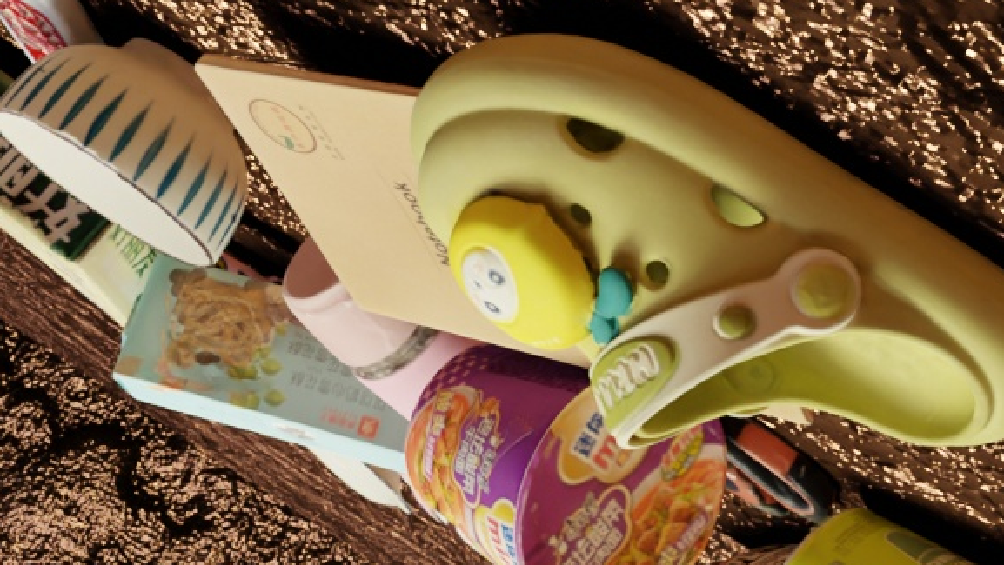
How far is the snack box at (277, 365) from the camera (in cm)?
88.2
